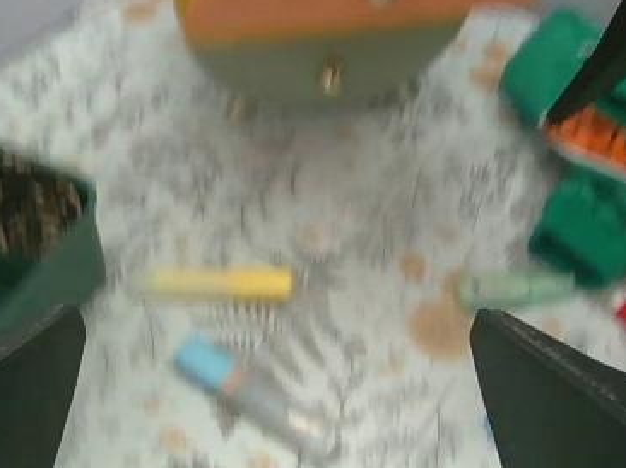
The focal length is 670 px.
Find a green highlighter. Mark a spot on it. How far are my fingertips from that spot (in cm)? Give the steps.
Where the fingertips would meet: at (276, 323), depth ≈ 14.9 cm
Green highlighter: at (484, 291), depth ≈ 46.8 cm
Ahead = object depth − fingertip depth = 46.8 − 14.9 = 31.9 cm
Right of the fingertips ≈ 14.3 cm
Down from the fingertips ≈ 1.6 cm
Distance = √(ahead² + right² + down²) = √(31.9² + 14.3² + 1.6²) = 35.0 cm
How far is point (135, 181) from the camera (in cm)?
54.6
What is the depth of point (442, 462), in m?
0.41
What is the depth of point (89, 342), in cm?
45.8
